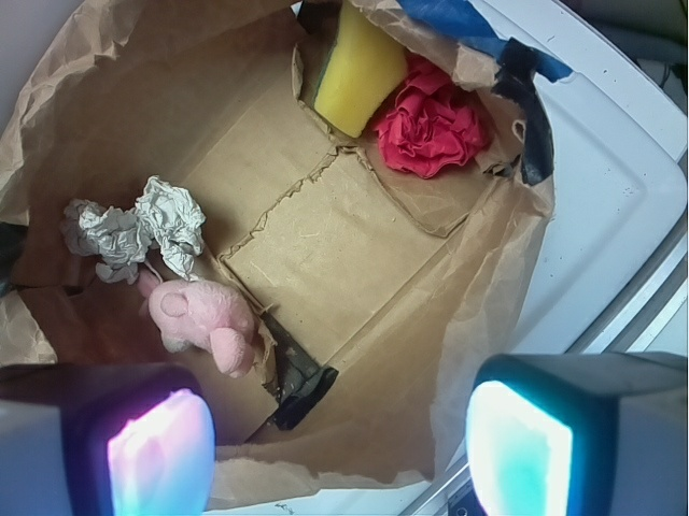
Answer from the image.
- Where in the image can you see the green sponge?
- x=357, y=67
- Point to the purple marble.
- Can't see any purple marble.
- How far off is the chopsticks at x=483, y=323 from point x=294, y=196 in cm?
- No chopsticks in this image.
